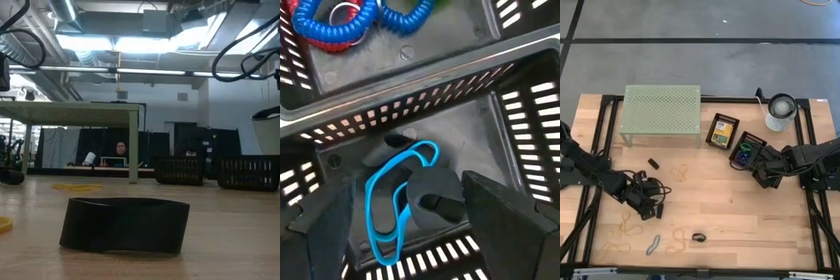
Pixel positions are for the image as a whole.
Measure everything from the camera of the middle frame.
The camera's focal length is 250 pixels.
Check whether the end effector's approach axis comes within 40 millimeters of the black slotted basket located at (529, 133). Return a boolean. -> False
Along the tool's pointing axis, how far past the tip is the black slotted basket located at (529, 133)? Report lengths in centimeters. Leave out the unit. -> 4.9
